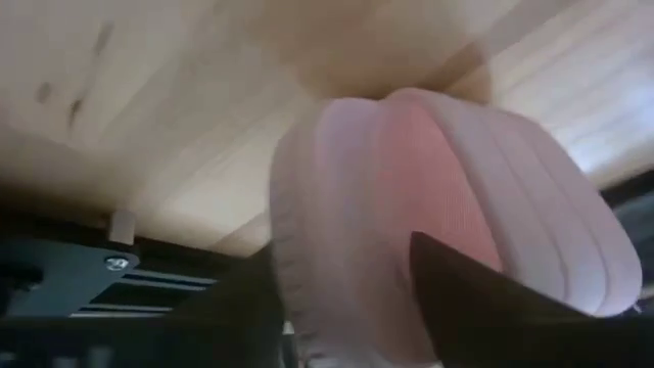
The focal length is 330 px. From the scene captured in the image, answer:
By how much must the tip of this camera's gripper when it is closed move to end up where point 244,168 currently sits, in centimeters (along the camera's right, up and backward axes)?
(-4.7, 2.7, -4.0)

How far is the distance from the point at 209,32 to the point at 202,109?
0.030m

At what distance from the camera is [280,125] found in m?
0.133

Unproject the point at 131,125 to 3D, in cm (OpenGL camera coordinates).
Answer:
(-6.8, 2.1, -11.6)

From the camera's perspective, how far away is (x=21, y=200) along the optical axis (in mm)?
134

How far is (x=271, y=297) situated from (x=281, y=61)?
0.075m

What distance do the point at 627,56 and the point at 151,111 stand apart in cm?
20.5

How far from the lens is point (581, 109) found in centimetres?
17.7

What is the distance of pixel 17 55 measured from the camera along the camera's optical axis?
0.089 meters

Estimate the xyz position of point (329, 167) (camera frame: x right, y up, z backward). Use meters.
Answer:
(0.001, 0.005, -0.090)

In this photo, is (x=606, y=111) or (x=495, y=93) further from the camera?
(x=606, y=111)

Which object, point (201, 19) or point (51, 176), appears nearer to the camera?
point (201, 19)

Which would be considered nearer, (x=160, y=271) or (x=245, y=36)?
(x=245, y=36)

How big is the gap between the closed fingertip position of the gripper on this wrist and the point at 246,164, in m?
0.066

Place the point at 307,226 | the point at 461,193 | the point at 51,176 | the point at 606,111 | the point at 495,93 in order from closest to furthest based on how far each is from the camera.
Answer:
the point at 307,226
the point at 461,193
the point at 51,176
the point at 495,93
the point at 606,111

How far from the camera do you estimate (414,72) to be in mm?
127

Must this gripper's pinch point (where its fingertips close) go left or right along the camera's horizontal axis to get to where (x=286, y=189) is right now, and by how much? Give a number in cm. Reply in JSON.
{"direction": "left", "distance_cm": 2.1}

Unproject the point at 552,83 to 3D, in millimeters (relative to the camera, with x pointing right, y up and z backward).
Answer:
(106, 48, -152)

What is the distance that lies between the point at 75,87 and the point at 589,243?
0.578 ft

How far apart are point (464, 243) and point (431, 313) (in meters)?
0.024

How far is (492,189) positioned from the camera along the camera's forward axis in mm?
106

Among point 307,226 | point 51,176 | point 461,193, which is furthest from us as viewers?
point 51,176

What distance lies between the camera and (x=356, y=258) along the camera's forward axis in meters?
0.083

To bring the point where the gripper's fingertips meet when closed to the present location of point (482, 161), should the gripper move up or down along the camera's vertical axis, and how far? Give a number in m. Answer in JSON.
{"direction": "up", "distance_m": 0.027}

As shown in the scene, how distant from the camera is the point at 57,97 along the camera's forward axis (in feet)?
0.332

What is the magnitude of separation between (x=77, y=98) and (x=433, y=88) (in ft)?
0.421

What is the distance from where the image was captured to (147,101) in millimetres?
110
